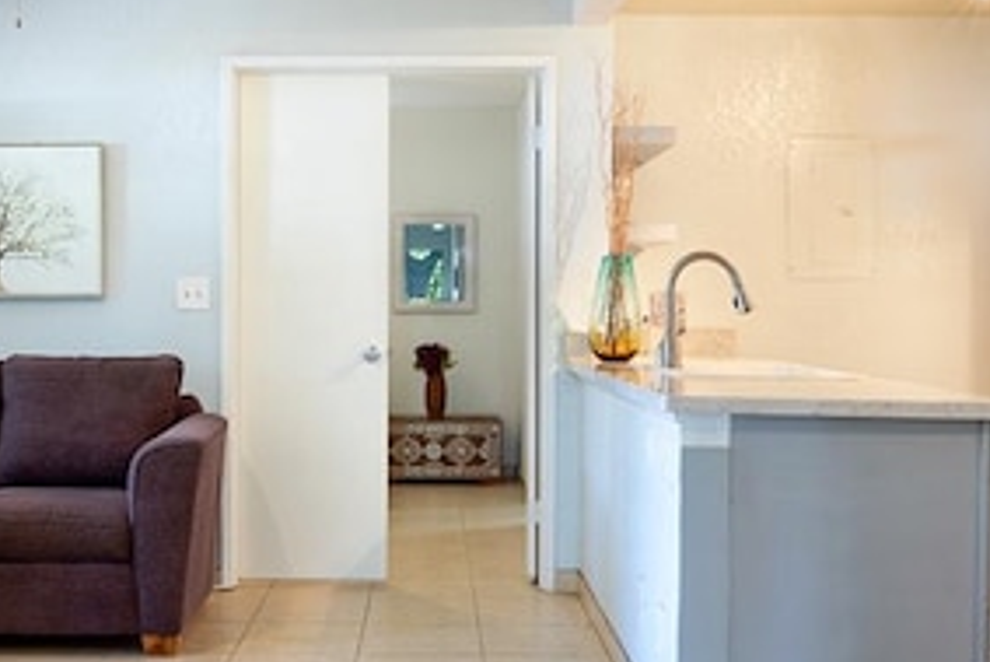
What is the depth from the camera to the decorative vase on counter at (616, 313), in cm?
383.6
